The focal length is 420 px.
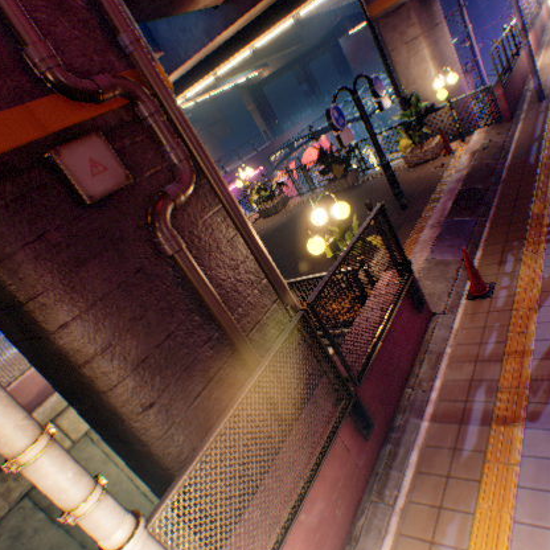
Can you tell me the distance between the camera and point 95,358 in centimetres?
436

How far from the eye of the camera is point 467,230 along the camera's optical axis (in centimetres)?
839

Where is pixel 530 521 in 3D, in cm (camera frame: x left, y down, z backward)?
(-225, 217, -355)

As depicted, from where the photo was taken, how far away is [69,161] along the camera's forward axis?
4.26 metres

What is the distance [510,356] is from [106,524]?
4856 millimetres

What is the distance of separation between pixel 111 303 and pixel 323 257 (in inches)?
283

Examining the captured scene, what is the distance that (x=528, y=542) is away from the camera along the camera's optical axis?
3431mm

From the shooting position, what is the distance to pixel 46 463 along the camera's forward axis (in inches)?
88.0

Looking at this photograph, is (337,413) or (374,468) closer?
(337,413)

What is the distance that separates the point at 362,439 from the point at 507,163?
8.93 meters

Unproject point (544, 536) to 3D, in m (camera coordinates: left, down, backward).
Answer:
(-2.28, 2.21, -3.41)

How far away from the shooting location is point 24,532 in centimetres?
1132

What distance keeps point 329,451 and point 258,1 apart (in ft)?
50.2

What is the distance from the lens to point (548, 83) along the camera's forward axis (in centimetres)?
1465

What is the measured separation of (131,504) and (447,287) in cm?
1193

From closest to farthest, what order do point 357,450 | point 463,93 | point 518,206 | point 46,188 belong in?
point 46,188 → point 357,450 → point 518,206 → point 463,93

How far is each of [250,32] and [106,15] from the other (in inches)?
550

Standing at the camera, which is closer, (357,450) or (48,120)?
(48,120)

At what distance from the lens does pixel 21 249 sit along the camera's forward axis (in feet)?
13.2

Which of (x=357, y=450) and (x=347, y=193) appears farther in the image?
(x=347, y=193)

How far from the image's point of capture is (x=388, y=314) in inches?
209

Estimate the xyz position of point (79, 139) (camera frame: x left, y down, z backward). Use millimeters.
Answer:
(1933, -1350, -4376)

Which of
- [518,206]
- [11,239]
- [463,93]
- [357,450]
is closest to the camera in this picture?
[11,239]
